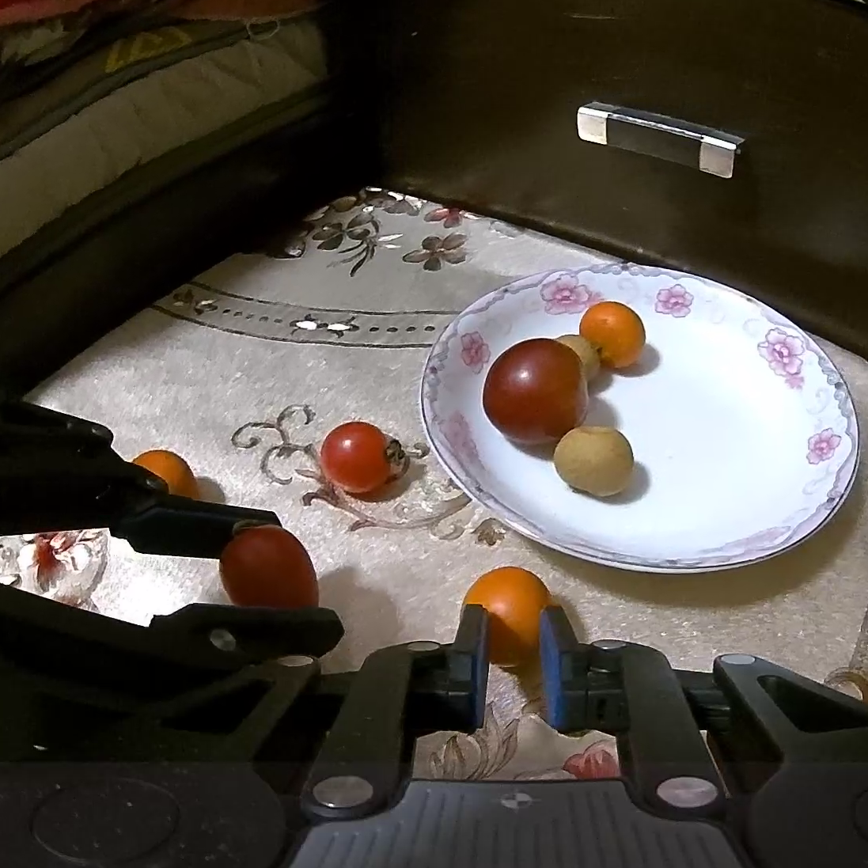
Reading the picture as a north-up map, is the small red tomato located at column 359, row 457 further north than the small orange fruit located at column 610, row 325?
Answer: no
If every pixel's y is replaced by the image height minus y, which side of the small orange fruit located at column 610, row 325 does the small red tomato located at column 359, row 457 land on, right or left?
Answer: left
If the photo is rotated 180 degrees, on which side of the small red tomato located at column 359, row 457 does the small orange fruit located at column 610, row 325 appear, right or left?
Answer: left
